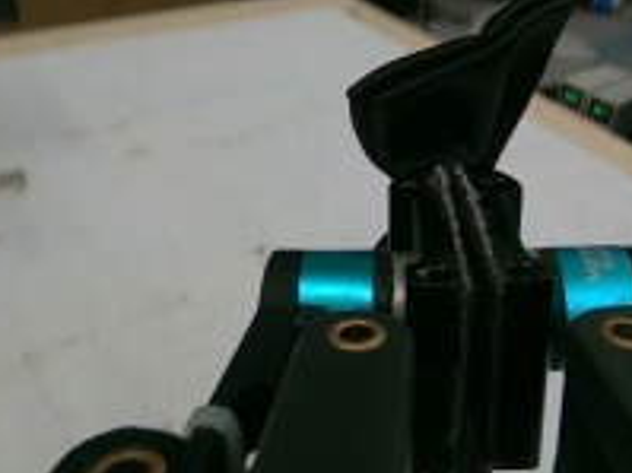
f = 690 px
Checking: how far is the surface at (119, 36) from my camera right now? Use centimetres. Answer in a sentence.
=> The distance from the camera to the surface at (119, 36) is 59.5 centimetres.
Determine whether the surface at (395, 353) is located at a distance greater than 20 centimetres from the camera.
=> No
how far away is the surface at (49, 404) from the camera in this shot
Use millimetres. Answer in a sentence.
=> Seen from the camera, the surface at (49, 404) lies at a depth of 288 millimetres.
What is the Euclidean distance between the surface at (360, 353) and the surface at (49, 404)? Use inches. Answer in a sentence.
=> The Euclidean distance from the surface at (360, 353) to the surface at (49, 404) measures 9.9 inches.
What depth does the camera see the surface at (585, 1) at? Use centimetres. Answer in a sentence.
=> From where the picture was taken, the surface at (585, 1) is about 265.5 centimetres away.
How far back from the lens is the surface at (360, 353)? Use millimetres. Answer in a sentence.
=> The distance from the camera to the surface at (360, 353) is 67 millimetres.
